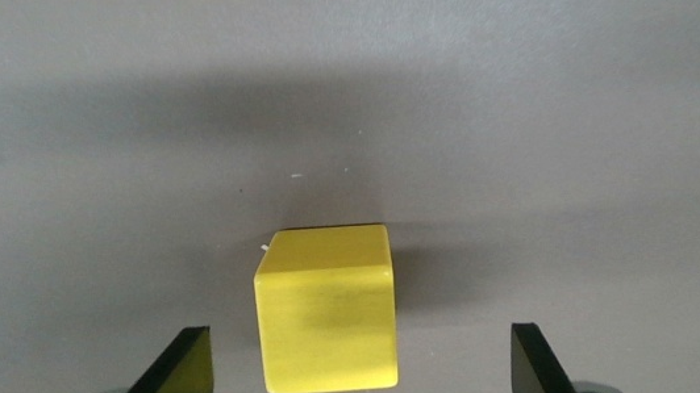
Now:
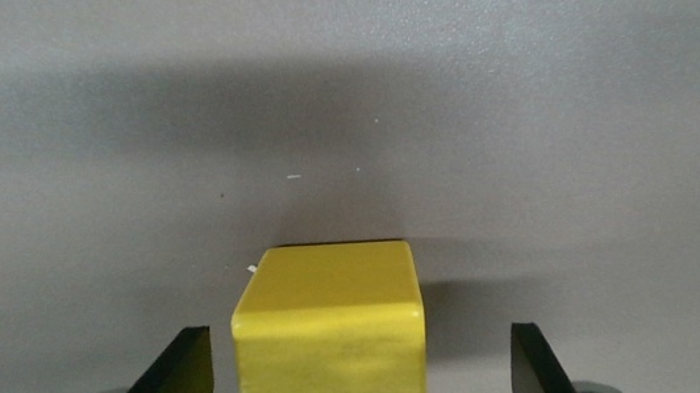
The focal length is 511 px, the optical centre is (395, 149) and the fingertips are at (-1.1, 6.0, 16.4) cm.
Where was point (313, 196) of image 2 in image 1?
[311, 190]
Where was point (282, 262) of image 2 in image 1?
[288, 241]
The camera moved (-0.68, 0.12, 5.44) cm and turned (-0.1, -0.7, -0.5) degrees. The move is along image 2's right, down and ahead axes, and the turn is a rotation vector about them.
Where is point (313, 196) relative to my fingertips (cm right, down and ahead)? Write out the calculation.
Same point in image 1: (311, 190)
Lens distortion: small
With the camera's turn undone = (311, 190) rotated by (0.1, 0.7, 0.5) degrees = (317, 188)
Disparity in y = 188 - 196 = -8 px, too small to triangulate
Depth ~ 17.8 cm
Right of the camera = (x - centre x) * depth / focal length = (313 - 395) * 17.8 / 511 = -2.9 cm
Down from the camera = (y - centre y) * depth / focal length = (196 - 149) * 17.8 / 511 = 1.6 cm
From the fingertips = (right, down, depth) - fingertips = (-2.9, 1.6, 17.8) - (-1.1, 6.0, 16.4) = (-1.8, -4.4, 1.4) cm
Between the fingers? no
